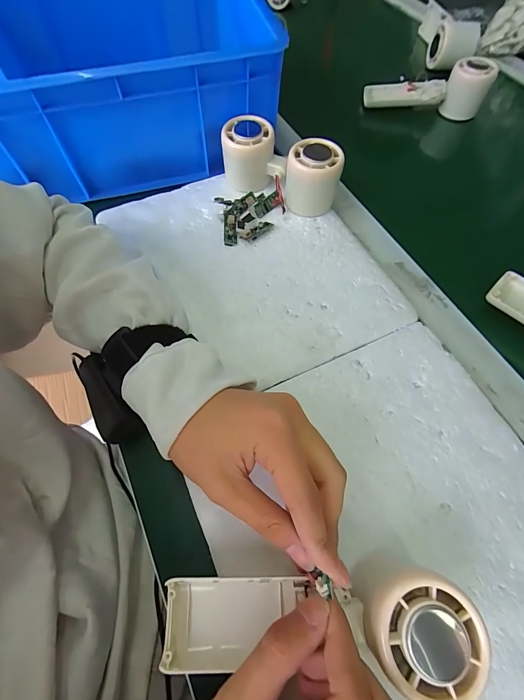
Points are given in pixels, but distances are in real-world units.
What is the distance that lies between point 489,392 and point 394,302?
0.114 meters

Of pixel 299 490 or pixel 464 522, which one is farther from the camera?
pixel 464 522

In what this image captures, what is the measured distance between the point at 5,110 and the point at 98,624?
0.444m

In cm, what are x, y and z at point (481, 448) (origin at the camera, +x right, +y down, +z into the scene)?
(17.0, 7.6, 25.3)

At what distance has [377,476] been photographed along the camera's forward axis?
0.795 ft

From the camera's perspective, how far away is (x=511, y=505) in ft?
0.779

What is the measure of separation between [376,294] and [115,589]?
0.354 meters

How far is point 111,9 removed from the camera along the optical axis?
1.352ft

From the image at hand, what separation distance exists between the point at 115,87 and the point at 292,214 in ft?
0.663

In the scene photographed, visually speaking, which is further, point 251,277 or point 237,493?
point 251,277

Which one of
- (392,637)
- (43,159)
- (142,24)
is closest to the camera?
(392,637)

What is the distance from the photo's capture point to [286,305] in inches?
12.21

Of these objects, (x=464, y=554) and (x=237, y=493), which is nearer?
(x=237, y=493)

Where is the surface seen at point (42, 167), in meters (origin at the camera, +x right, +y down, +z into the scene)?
(-0.234, -0.195, 0.342)

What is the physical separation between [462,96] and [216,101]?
352mm

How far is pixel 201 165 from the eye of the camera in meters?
0.411

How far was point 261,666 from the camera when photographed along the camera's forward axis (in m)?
0.149

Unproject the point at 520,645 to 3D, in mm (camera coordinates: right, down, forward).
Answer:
(160, 183, 201)

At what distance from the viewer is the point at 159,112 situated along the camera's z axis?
33.4 centimetres

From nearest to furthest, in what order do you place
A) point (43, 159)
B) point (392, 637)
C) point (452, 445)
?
point (392, 637) < point (452, 445) < point (43, 159)

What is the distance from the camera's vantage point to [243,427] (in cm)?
17.7

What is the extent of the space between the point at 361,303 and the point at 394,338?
0.046 metres

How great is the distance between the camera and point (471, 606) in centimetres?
16.3
